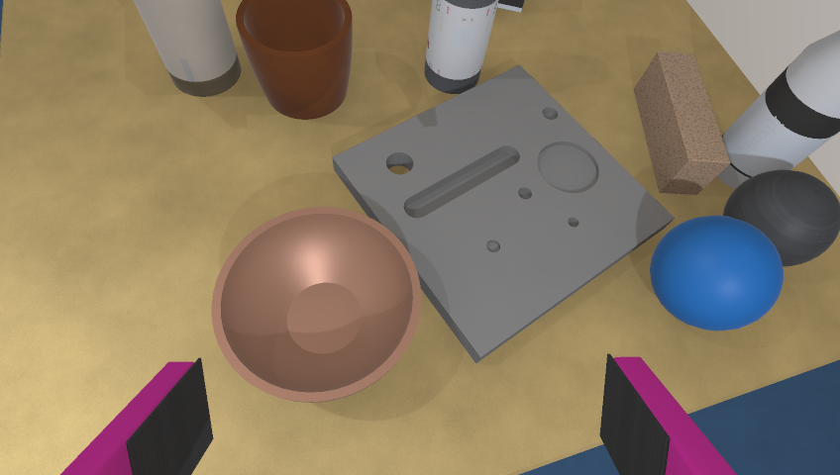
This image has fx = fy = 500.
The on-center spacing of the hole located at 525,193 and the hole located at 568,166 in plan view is 40mm.
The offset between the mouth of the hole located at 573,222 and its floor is 5mm.
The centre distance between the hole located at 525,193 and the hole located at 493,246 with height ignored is 46mm.
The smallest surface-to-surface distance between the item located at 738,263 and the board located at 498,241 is 10mm.
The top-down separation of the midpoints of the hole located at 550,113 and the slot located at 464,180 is 89mm.
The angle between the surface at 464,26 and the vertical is 0 deg.
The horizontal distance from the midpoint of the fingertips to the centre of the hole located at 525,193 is 179mm.
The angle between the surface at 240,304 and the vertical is 34 deg.
